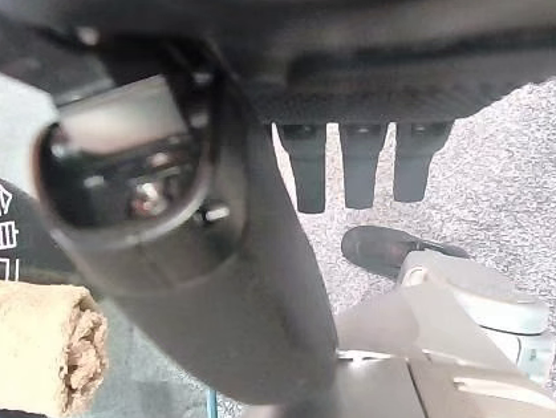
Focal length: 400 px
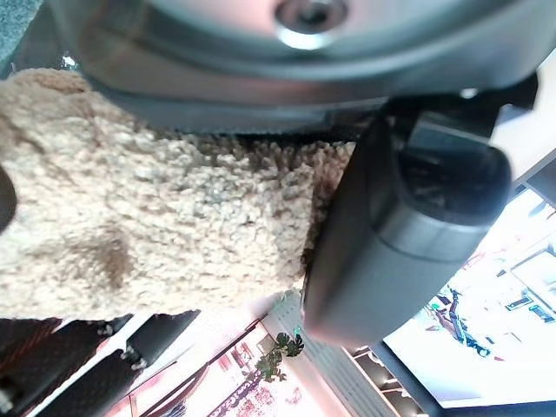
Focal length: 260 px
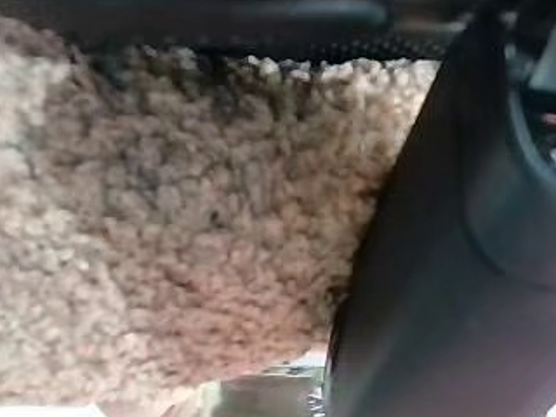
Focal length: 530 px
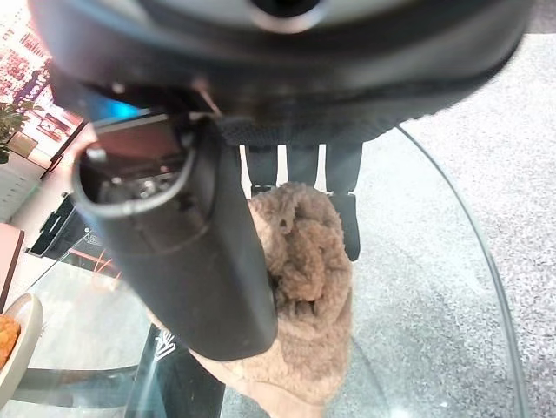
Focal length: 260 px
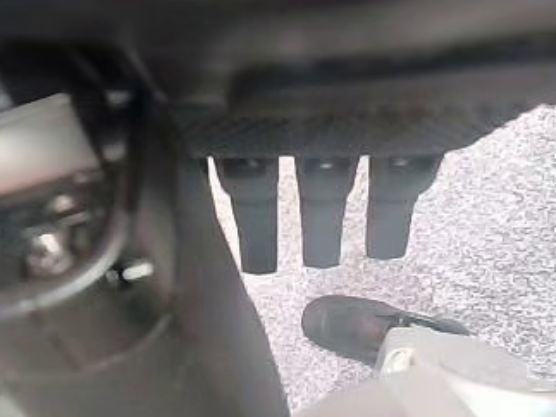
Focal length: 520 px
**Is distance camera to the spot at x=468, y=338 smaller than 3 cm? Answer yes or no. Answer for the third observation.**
No.

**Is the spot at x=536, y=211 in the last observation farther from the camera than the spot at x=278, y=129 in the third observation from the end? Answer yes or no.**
Yes.

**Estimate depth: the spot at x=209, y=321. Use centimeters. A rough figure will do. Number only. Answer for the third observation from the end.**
8

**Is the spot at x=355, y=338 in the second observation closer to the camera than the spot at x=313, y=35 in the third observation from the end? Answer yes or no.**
No.

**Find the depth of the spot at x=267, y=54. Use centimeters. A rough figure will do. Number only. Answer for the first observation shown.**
6

